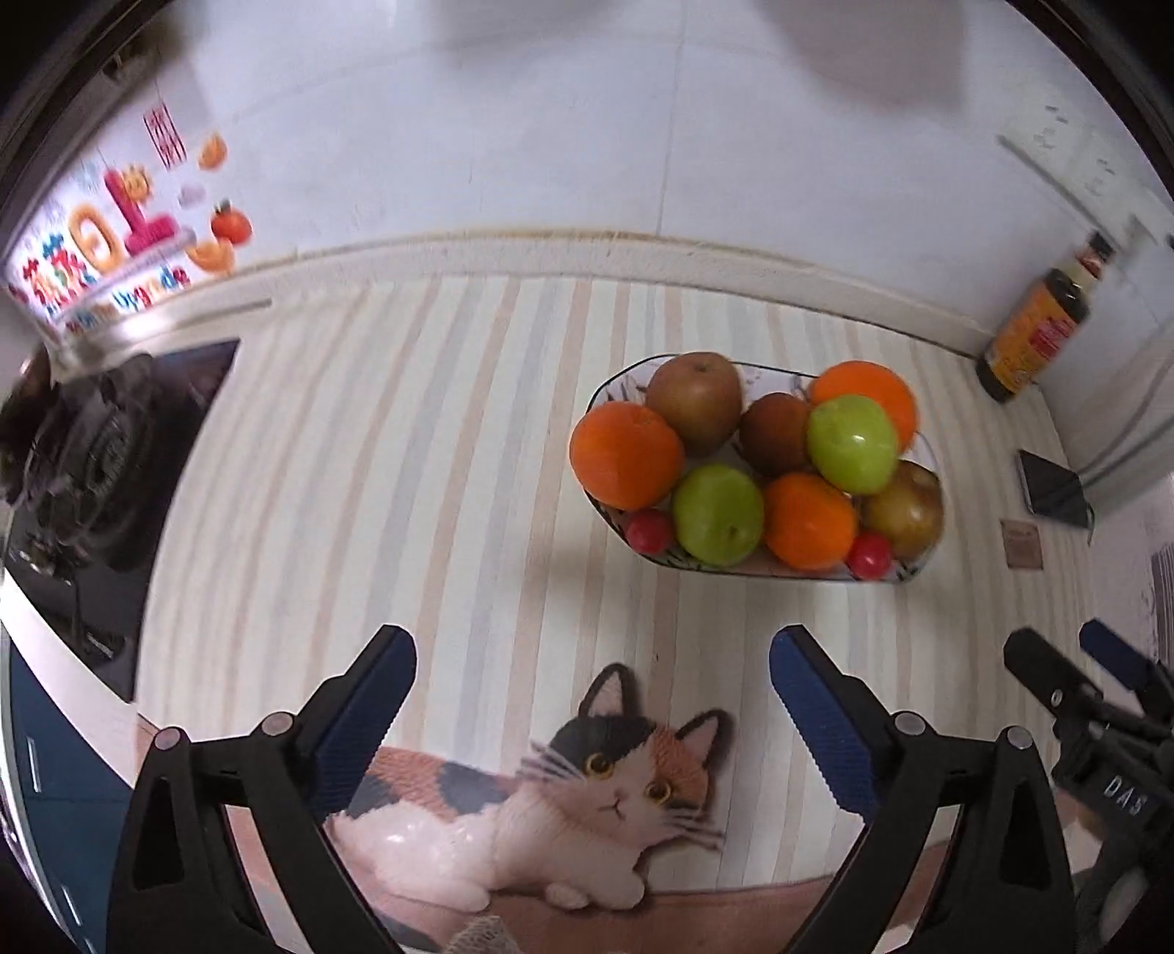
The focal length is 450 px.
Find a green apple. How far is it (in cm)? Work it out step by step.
Position in the image: (719, 514)
Opposite edges: (718, 463), (718, 566)
Apparent span = 566 − 463 = 103 px
Physical span ≈ 5.6 cm
Distance = focal length × physical span ÷ apparent span = 450 × 5.6 ÷ 103 = 24.5 cm
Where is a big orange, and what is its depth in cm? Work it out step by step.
Position in the image: (625, 452)
Opposite edges: (576, 426), (674, 485)
Apparent span = √((674 − 576)² + (485 − 426)²) = 114 px
Physical span ≈ 6.2 cm
Distance = focal length × physical span ÷ apparent span = 450 × 6.2 ÷ 114 = 24.5 cm
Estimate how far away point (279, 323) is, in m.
0.373
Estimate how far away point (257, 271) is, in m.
0.358
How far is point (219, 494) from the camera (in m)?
0.296
